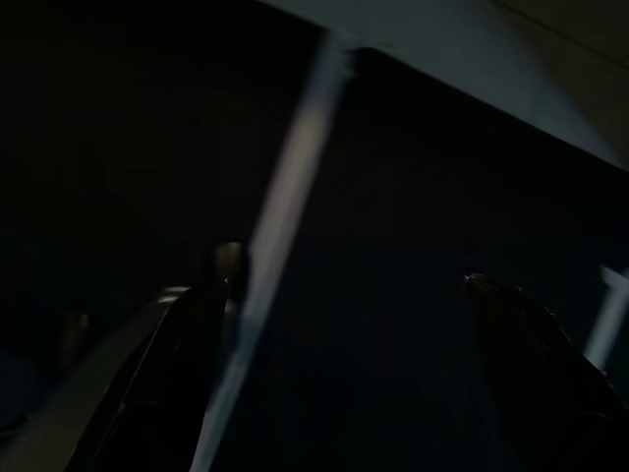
Input: Give me the range from the camera to the spot at (x=315, y=199).
Output: In camera coordinates, the spot at (x=315, y=199) has a depth of 69.2 centimetres.
Input: What distance separates the spot at (x=327, y=76) from the camera?
Output: The z-distance from the camera to the spot at (x=327, y=76) is 69.5 centimetres.
Input: I want to know how far the spot at (x=253, y=251) is from the spot at (x=327, y=76).
Output: The straight-line distance between the spot at (x=253, y=251) and the spot at (x=327, y=76) is 33.3 centimetres.
